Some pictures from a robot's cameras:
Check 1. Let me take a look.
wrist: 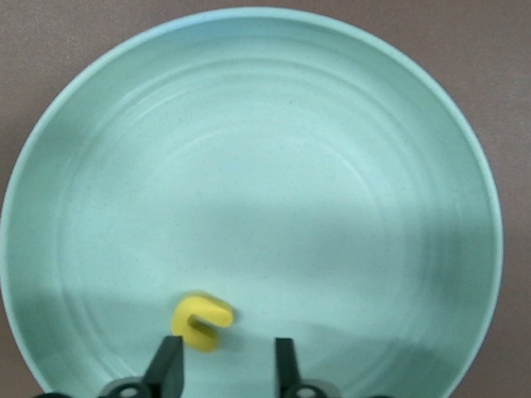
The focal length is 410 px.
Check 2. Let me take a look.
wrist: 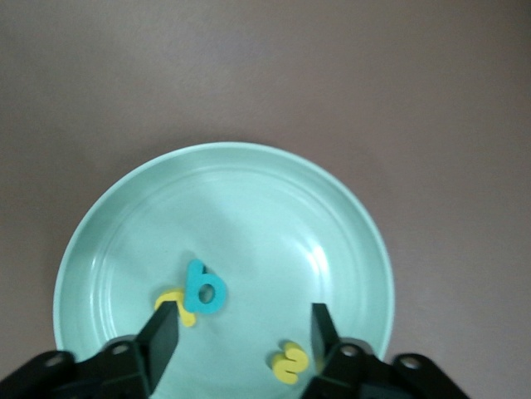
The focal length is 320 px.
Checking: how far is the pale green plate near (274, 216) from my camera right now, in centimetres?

around 21 cm

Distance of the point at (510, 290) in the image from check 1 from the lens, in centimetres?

around 20 cm

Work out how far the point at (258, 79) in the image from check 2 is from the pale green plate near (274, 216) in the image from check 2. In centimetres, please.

around 9 cm

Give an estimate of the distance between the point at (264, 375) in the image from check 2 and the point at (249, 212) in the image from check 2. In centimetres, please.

around 11 cm

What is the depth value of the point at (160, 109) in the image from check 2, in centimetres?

around 20 cm

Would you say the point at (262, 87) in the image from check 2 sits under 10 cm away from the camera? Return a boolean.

false

